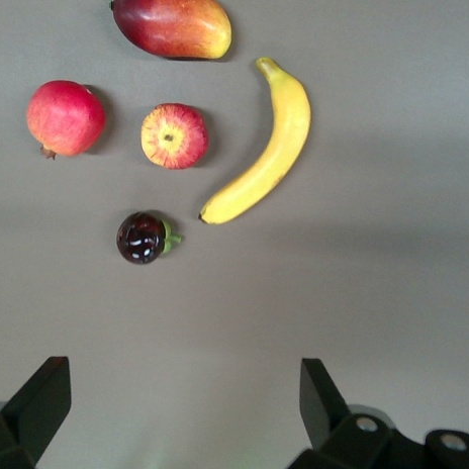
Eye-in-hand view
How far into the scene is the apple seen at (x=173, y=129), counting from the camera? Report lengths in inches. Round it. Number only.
16
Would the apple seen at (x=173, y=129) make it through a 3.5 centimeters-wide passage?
no
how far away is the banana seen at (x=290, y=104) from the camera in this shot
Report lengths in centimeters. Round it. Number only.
40
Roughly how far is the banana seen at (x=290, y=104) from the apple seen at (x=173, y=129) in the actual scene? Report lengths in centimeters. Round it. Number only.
12
